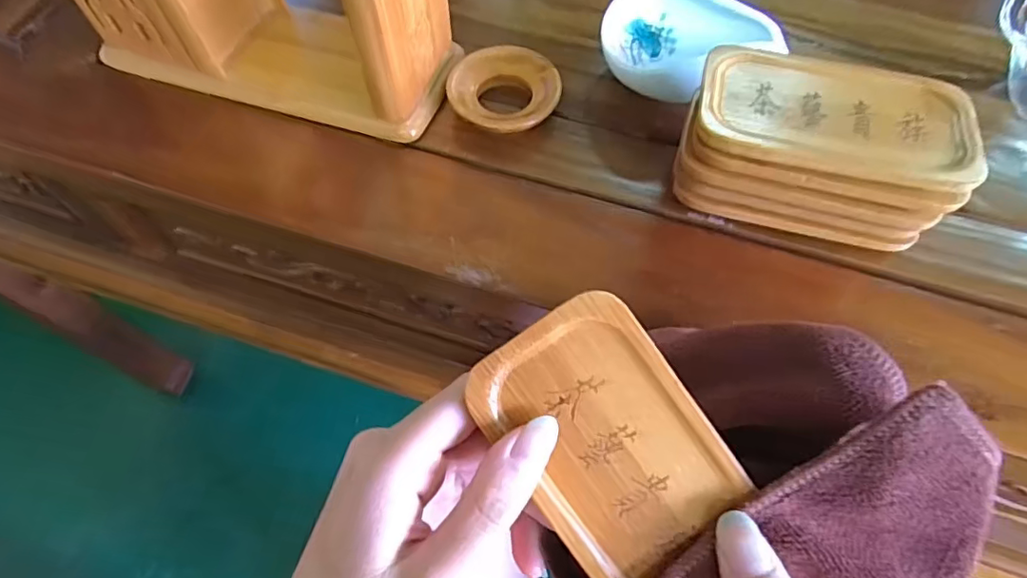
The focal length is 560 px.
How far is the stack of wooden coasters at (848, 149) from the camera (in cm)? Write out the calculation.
Opposite edges: (684, 123), (984, 182)
Real size ≈ 13.5 cm
Apparent size = √((984 - 684)² + (182 - 123)²) = 306 px
Depth = focal length · real size / apparent size = 560 · 13.5 / 306 = 24.7 cm
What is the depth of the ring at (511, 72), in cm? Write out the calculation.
Opposite edges: (445, 89), (562, 89)
Real size ≈ 6.2 cm
Apparent size = 562 - 445 = 117 px
Depth = focal length · real size / apparent size = 560 · 6.2 / 117 = 29.7 cm
